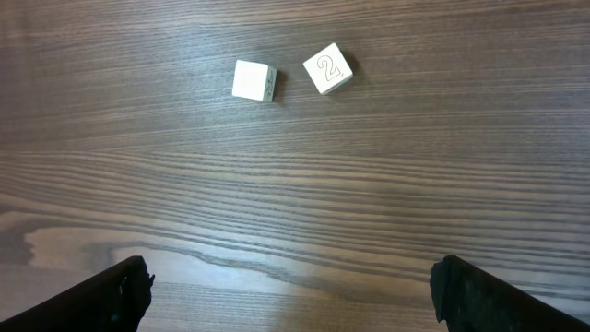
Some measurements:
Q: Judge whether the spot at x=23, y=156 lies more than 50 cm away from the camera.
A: nope
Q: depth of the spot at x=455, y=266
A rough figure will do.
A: about 3 in
